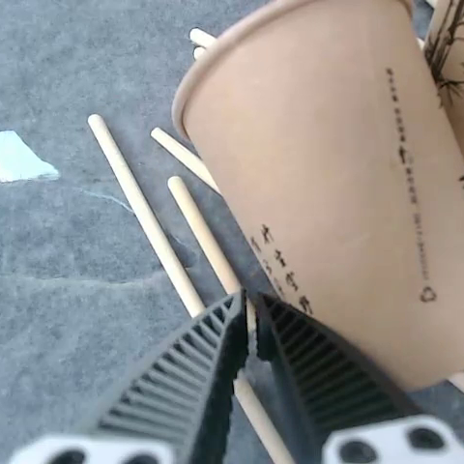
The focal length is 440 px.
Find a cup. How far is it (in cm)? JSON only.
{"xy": [309, 111], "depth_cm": 9.7}
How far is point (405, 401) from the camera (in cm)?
8.3
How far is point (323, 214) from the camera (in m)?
0.100
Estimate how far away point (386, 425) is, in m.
0.076
